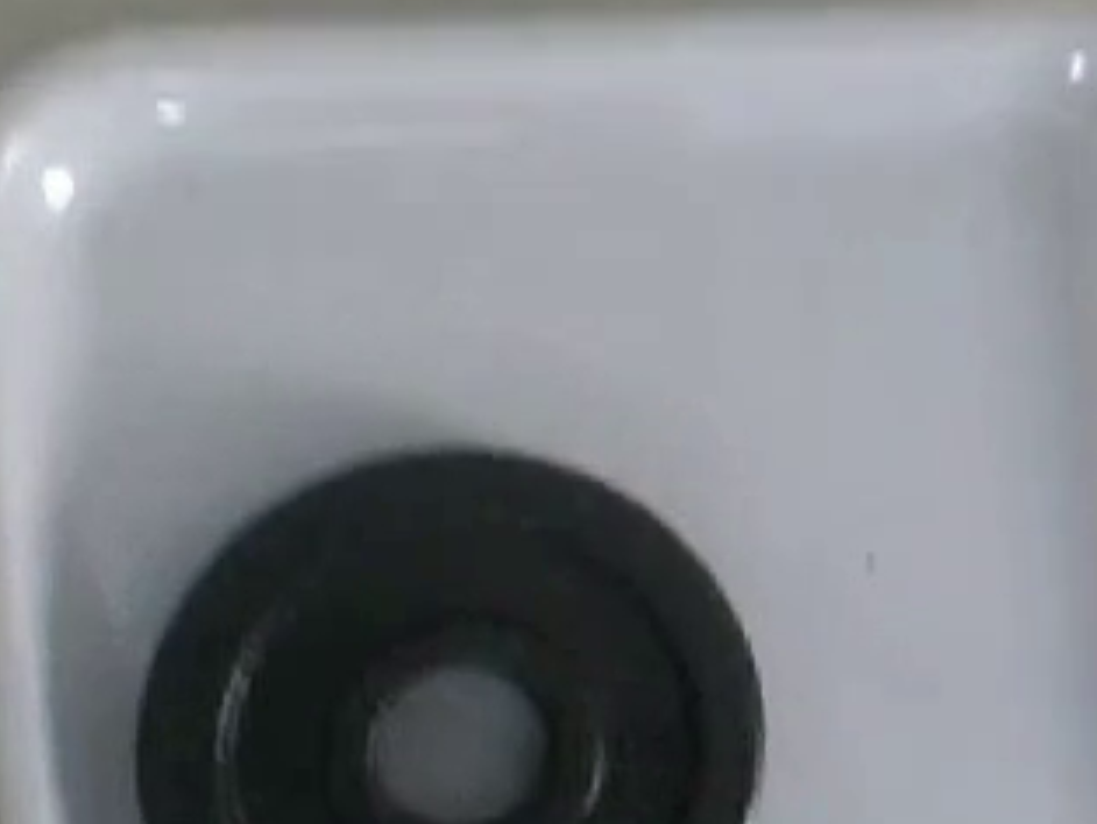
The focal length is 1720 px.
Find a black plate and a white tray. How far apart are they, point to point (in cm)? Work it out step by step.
Black plate: pixel (445, 745), depth ~ 25.6 cm
White tray: pixel (1011, 567), depth ~ 27.9 cm
Offset across the image ~ 9.3 cm
Depth offset = 27.9 - 25.6 = 2.3 cm
Straight-line distance = sqrt(offset across the image**2 + depth offset**2) = sqrt(9.3**2 + 2.3**2) = 9.6 cm
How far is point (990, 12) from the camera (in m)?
0.270
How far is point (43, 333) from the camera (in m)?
0.245
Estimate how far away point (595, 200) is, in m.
0.263
